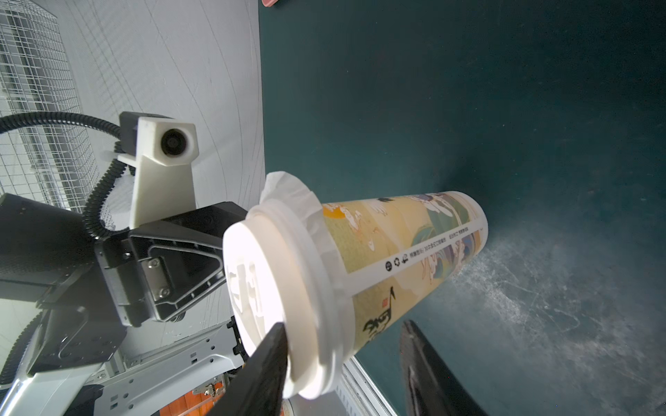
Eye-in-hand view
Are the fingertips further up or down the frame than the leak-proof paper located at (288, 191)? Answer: In the frame, the fingertips appear further down.
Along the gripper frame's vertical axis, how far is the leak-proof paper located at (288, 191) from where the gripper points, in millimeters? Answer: It's 45 mm up in the gripper's frame.
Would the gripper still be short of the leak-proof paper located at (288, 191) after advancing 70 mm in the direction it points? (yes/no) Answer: No.
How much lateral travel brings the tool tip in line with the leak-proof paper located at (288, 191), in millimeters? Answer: Close to 23 mm left.
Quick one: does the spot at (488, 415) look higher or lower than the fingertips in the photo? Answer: The spot at (488, 415) is lower in the photo.
